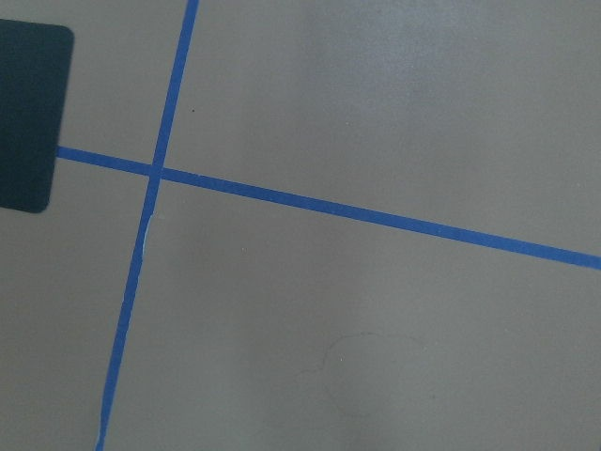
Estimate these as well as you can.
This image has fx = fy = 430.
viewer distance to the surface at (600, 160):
13.3 inches.
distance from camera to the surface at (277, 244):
14.2 inches.
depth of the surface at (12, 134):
15.0 inches.
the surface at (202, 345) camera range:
14.4 inches.
